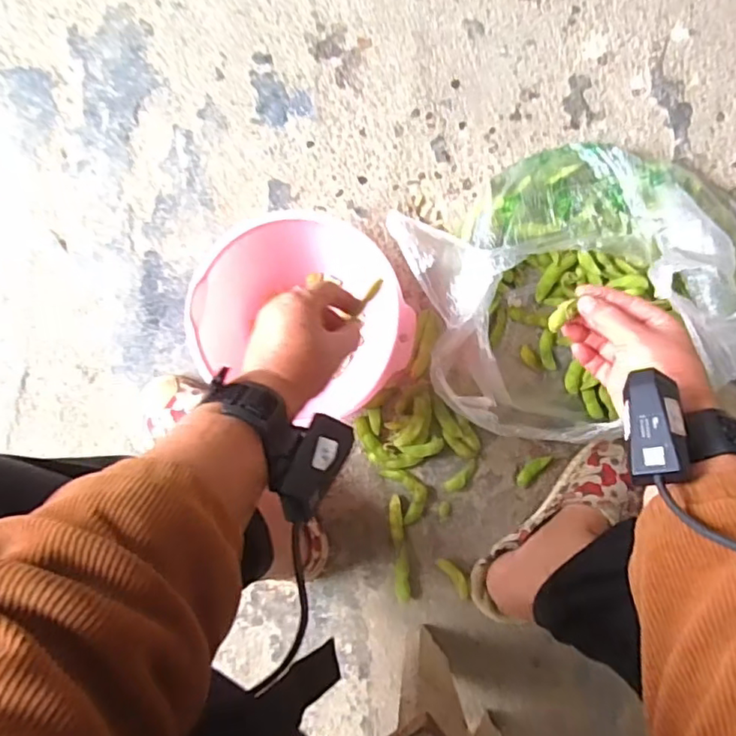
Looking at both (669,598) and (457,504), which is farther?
(457,504)

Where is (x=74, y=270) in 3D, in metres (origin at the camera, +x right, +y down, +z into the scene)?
(-0.320, -0.106, 0.644)

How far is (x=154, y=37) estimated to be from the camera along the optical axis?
638mm

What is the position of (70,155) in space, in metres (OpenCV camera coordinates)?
(-0.326, -0.233, 0.646)

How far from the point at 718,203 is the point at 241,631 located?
2.123 ft

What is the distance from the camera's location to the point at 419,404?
610 mm

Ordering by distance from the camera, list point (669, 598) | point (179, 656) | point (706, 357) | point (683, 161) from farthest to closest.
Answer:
point (683, 161) → point (706, 357) → point (669, 598) → point (179, 656)

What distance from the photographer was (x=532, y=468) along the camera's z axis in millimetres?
611

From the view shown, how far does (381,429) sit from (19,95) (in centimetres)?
54.1

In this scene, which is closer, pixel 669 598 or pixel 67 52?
pixel 669 598

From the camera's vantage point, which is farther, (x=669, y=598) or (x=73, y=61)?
(x=73, y=61)

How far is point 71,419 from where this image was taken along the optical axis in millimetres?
645

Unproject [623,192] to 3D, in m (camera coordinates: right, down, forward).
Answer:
(0.240, -0.165, 0.555)

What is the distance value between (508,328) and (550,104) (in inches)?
9.36

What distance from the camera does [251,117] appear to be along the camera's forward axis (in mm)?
628

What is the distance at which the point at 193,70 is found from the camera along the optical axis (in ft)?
2.077

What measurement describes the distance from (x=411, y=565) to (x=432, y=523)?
50 millimetres

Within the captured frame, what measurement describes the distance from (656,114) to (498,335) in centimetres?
27.9

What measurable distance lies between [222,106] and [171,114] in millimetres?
56

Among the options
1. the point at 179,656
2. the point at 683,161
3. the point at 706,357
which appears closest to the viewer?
the point at 179,656

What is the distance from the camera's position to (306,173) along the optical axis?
62.7 centimetres

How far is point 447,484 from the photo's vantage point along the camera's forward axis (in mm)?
618

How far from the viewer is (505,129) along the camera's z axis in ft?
2.022
